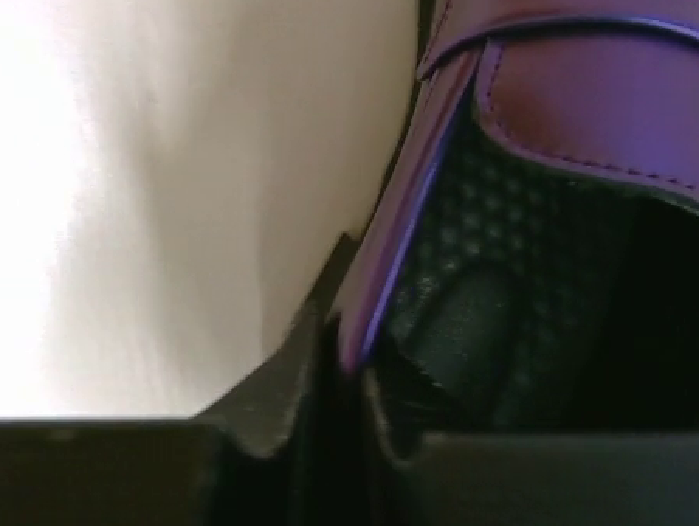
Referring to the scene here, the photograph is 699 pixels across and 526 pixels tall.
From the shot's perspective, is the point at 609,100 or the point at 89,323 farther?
the point at 89,323

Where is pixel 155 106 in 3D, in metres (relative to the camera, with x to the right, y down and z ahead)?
(-0.050, -0.041, 0.156)

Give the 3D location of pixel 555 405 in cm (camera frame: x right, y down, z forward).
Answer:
(5.8, 4.0, 17.3)

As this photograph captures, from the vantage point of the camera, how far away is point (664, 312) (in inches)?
6.02

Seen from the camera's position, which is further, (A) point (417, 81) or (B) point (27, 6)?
(A) point (417, 81)

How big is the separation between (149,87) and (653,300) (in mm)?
140

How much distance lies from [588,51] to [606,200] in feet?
0.248

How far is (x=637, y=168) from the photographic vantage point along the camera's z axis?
0.097 m

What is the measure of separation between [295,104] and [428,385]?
9.9 centimetres

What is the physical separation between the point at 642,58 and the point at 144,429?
0.329ft

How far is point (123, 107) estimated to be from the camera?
153 mm

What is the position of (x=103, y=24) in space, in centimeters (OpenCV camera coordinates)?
(-6.0, -5.8, 14.5)

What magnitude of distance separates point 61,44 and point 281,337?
102 mm

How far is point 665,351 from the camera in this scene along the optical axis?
15.1cm

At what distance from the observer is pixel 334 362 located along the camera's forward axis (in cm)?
10.6

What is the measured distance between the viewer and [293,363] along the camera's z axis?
10.5cm

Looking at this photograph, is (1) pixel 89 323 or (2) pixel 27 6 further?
(1) pixel 89 323

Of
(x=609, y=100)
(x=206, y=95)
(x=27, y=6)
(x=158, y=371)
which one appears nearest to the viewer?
(x=609, y=100)

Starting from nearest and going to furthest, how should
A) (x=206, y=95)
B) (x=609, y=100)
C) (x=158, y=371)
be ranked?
(x=609, y=100) → (x=206, y=95) → (x=158, y=371)

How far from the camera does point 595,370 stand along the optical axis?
16.8cm

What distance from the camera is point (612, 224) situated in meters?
0.168

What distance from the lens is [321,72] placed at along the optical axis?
16.7cm
